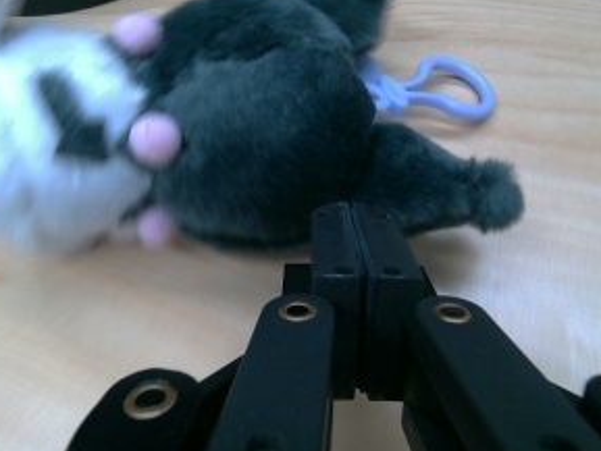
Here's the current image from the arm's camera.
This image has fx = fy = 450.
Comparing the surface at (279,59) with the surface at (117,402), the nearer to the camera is the surface at (117,402).
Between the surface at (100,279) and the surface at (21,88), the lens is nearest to the surface at (21,88).
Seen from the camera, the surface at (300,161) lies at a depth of 0.102 meters.
